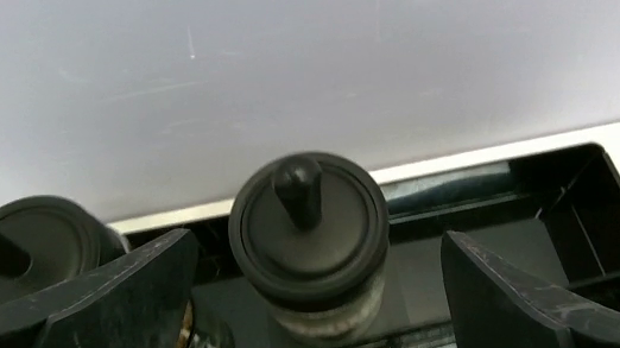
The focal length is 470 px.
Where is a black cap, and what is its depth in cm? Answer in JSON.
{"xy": [309, 227], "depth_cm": 17.2}
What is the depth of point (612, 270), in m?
0.258
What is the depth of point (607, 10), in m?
0.230
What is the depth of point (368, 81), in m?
0.245
